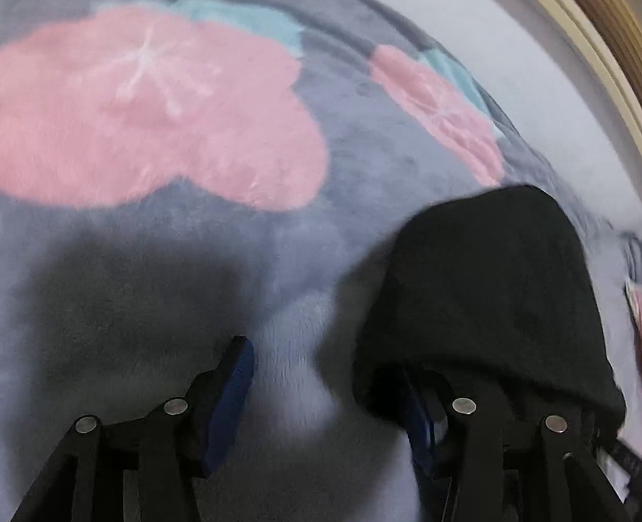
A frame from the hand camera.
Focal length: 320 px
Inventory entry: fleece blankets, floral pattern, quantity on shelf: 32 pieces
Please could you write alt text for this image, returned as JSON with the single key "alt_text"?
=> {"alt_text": "Two black grippers above a grey fabric with pink flowers, the right one at a black cloth item"}
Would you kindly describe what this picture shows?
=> Two black gripper ends reach over a soft grey fabric with pink flower shapes, and the one on the right is at a dark, rounded piece of cloth.
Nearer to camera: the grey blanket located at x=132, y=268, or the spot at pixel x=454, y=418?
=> spot at pixel x=454, y=418
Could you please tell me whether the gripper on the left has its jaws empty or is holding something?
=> Its jaws are empty
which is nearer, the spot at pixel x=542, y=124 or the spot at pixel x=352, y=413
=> spot at pixel x=352, y=413
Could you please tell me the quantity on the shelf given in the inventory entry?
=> 32 pieces
